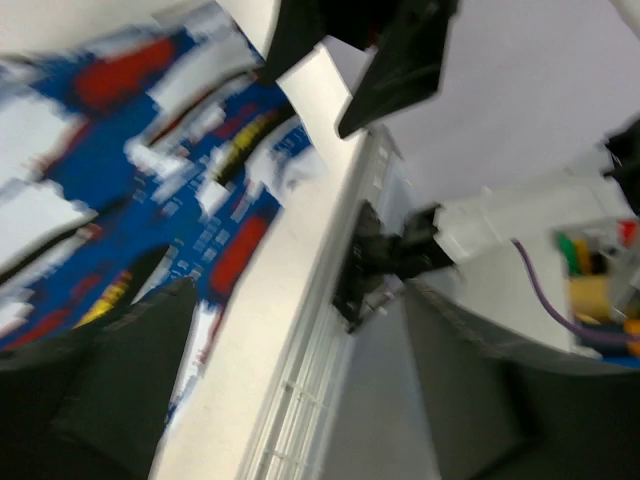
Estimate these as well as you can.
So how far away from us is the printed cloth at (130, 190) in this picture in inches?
10.7

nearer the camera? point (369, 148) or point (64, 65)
point (64, 65)

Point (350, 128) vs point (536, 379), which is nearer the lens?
point (536, 379)

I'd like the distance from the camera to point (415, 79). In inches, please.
10.3

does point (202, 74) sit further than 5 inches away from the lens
Yep.

